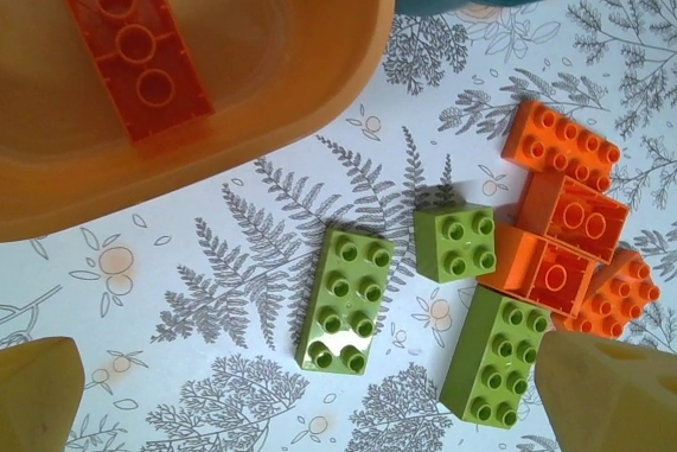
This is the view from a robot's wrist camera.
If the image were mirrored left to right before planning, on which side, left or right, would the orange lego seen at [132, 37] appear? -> Right
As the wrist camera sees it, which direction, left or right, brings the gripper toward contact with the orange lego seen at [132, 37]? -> Left
